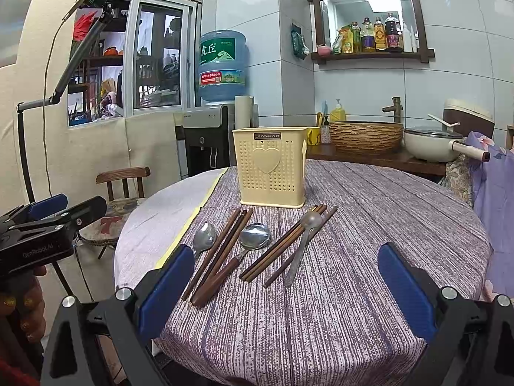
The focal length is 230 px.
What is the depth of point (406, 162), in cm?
83.5
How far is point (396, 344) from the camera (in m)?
0.141
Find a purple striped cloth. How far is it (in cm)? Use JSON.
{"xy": [330, 344], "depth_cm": 15.5}
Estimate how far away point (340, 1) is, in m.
1.140
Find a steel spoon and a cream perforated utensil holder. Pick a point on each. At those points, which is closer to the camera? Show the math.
Steel spoon: at (310, 220), depth ≈ 38.1 cm
Cream perforated utensil holder: at (270, 155), depth ≈ 42.8 cm
Compare the depths: 38.1 < 42.8
Answer: steel spoon
